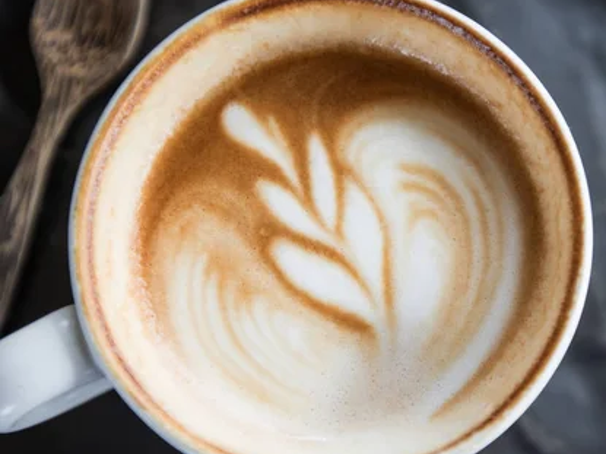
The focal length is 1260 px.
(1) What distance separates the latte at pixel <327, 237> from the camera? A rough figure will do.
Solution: The depth is 0.23 m.
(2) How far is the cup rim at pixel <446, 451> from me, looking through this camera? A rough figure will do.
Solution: It's roughly 0.21 m from the lens.
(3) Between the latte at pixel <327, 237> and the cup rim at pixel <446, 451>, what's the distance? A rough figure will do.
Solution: I get 0.05 m.
